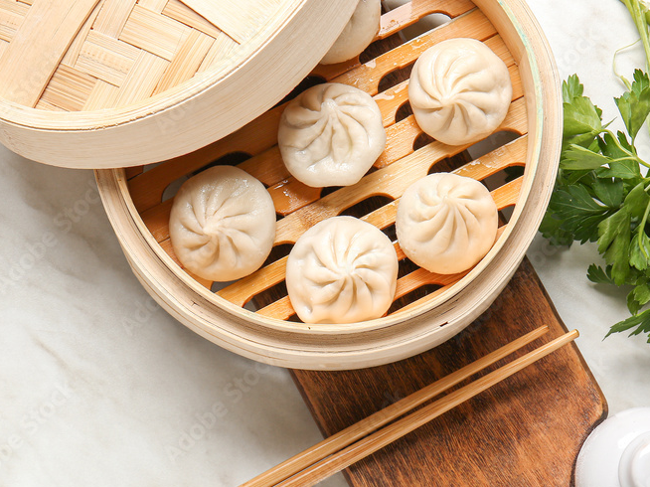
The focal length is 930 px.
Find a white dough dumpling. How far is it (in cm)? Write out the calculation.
Position in the image: (223, 224)
Endpoints: (216, 280), (228, 165)
Size in the image = sqrt((228 - 216)^2 + (280 - 165)^2) = 116 px
Real size ≈ 4.8 cm
Distance from the camera = focal length * real size / size in the image = 930 * 4.8 / 116 = 38.5 cm
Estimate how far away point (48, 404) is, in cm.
43.5
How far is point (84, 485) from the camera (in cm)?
43.2
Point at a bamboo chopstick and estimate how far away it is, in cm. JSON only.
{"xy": [288, 469], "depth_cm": 40.8}
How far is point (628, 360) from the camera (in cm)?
43.5
